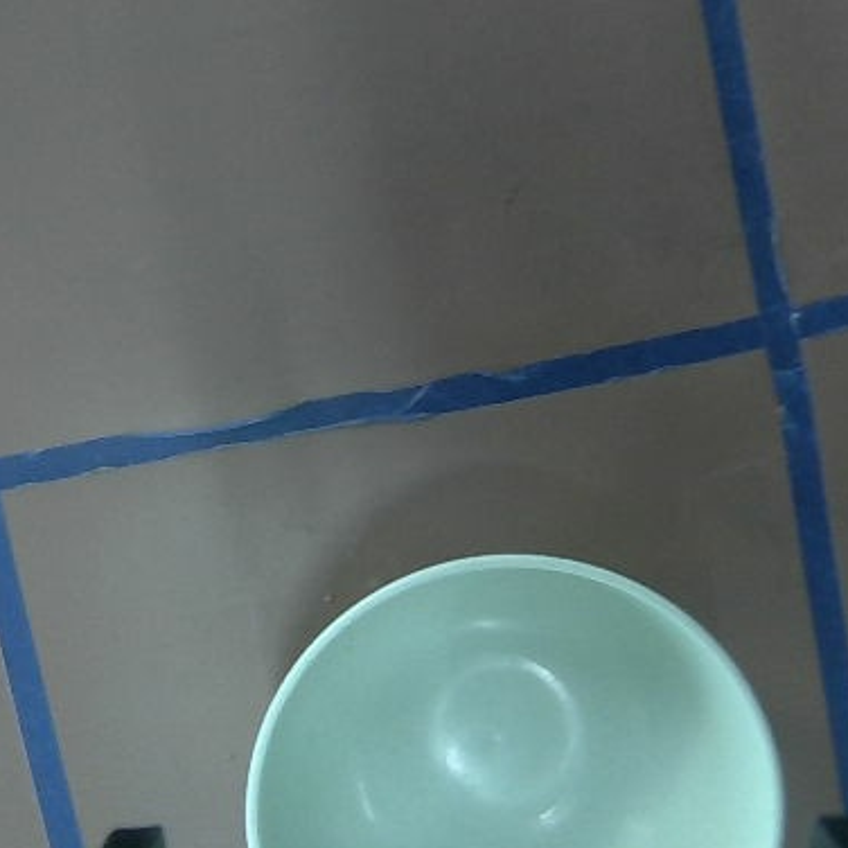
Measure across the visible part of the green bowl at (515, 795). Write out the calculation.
Physical span ≈ 13.3 cm
Edges: (249, 781), (779, 781)
Span in the image = 779 - 249 = 530 px
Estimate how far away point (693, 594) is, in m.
0.32
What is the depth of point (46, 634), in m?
0.31
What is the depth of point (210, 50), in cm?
29.6
